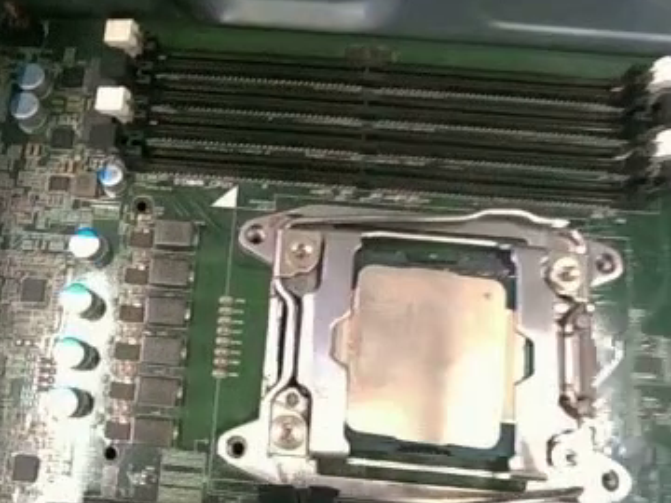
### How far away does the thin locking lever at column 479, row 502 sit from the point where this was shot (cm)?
18.9 centimeters, roughly.

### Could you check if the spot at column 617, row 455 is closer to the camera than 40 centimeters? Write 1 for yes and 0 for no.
1

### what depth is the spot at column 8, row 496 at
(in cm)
The depth is 18.0 centimeters.

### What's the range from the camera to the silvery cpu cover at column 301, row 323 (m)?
It's roughly 0.191 meters from the lens.

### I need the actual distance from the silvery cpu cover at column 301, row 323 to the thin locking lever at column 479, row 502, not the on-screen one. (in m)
It's about 0.062 meters.

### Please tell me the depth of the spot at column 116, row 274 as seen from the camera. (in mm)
I'd estimate 194 millimeters.

